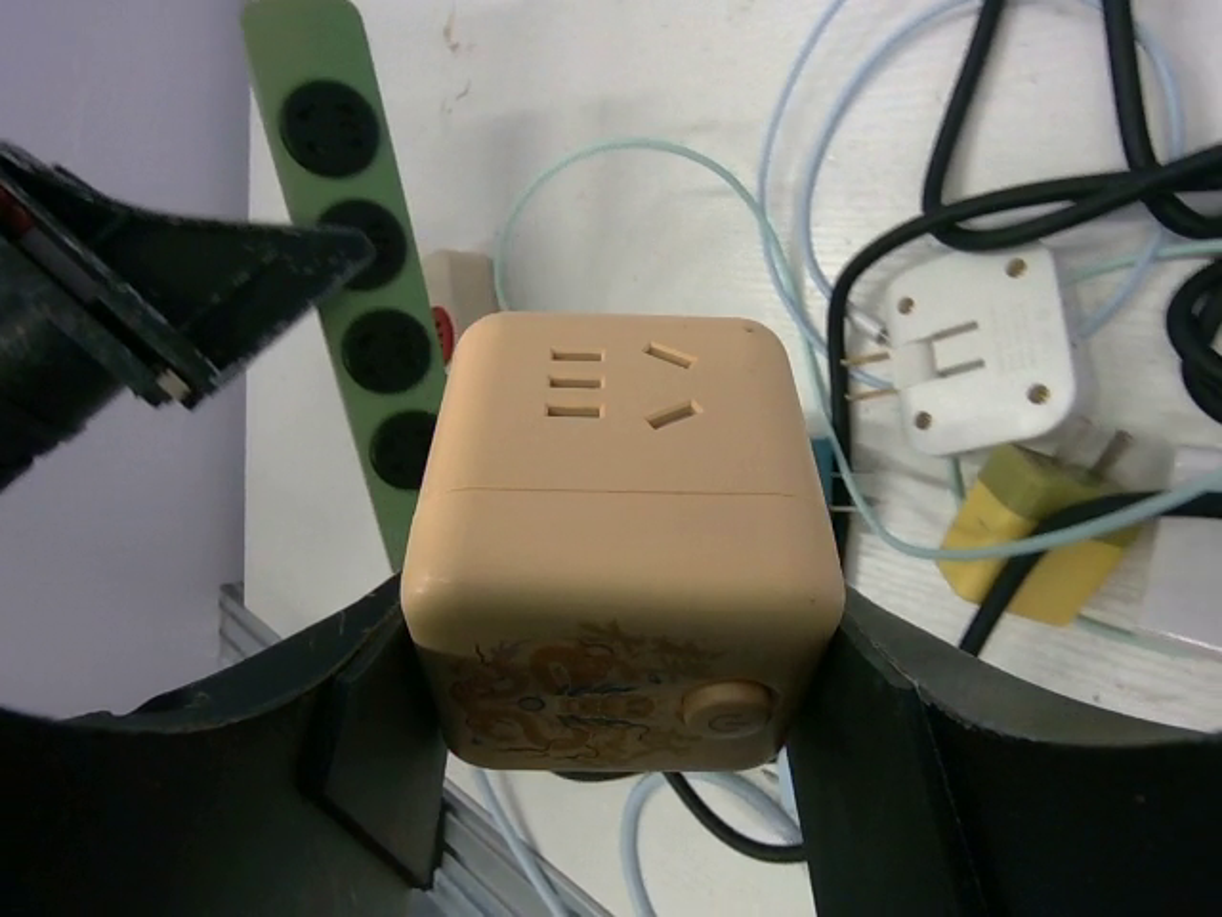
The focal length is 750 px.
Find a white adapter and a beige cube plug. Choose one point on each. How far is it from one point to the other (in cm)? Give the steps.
White adapter: at (982, 352), depth ≈ 23.2 cm
Beige cube plug: at (625, 587), depth ≈ 8.9 cm
Difference in the image plane ≈ 12.2 cm
Depth difference = 23.2 - 8.9 = 14.3 cm
Straight-line distance = √(difference in the image plane² + depth difference²) = √(12.2² + 14.3²) = 18.8 cm
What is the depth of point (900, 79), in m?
0.263
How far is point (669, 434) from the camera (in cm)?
10.5
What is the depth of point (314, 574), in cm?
61.0
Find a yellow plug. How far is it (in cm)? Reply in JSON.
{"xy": [1024, 486], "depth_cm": 21.0}
